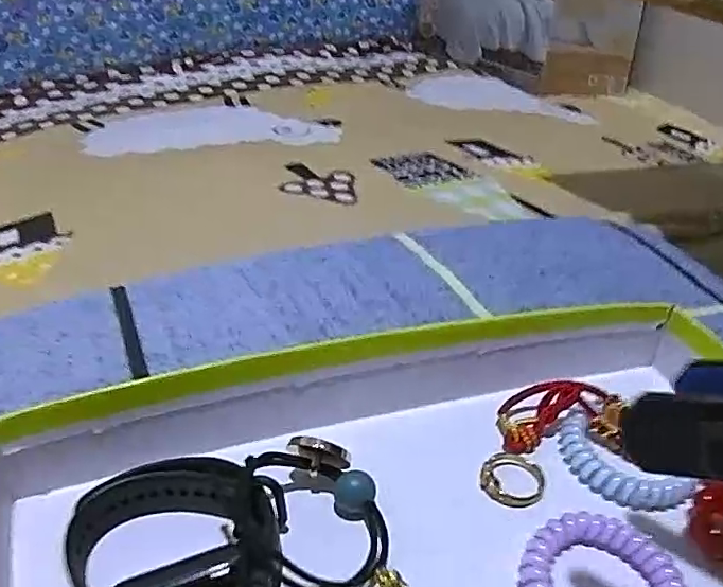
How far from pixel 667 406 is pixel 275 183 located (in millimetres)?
575

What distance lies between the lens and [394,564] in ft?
0.578

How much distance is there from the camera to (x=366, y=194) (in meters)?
0.638

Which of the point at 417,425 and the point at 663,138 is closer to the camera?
the point at 417,425

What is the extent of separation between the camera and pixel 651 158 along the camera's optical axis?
88.8 cm

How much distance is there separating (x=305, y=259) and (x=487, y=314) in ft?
0.325

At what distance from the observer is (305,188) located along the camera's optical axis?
2.142 ft

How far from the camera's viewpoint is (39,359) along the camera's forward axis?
264 millimetres

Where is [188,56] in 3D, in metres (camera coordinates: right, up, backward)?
(-0.348, 0.502, -1.248)

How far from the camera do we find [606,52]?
1.243 m

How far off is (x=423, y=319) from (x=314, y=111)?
73.1 cm

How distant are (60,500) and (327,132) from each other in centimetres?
71.5

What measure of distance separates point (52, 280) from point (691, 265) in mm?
461

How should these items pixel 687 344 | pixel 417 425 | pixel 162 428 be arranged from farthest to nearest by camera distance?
pixel 687 344
pixel 417 425
pixel 162 428

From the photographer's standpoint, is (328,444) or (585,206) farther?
(585,206)

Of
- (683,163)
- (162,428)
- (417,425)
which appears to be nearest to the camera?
(162,428)

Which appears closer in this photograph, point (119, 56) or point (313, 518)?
point (313, 518)

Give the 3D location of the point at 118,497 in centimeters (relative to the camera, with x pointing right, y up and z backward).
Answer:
(-7.5, -5.8, -18.1)

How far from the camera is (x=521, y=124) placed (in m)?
0.972

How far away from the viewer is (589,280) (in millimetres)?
347

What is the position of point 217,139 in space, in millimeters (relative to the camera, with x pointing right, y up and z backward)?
(-184, 208, -825)

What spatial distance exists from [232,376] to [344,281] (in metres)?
0.121

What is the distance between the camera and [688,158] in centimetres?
91.1
